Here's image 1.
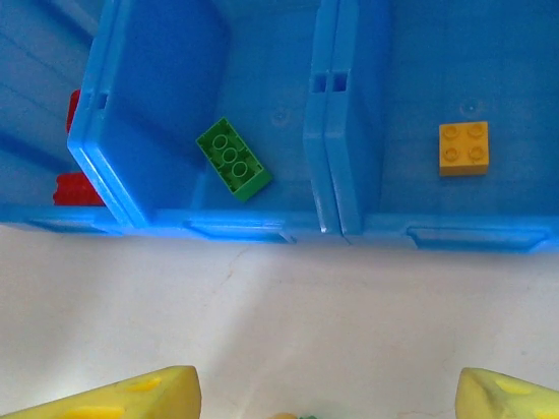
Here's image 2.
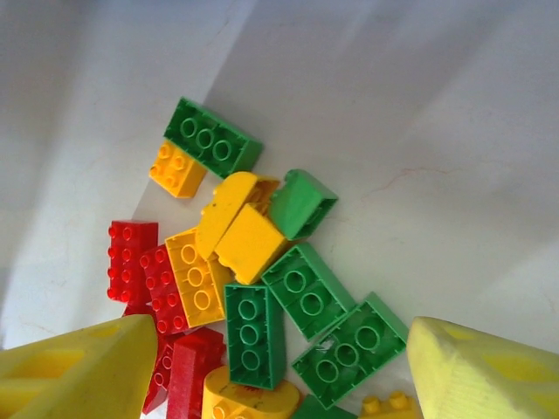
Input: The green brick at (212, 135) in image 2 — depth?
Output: 224 millimetres.
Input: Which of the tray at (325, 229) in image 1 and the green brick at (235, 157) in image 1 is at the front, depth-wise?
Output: The tray is closest.
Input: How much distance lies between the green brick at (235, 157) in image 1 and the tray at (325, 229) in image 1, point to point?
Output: Around 116 millimetres, point to point.
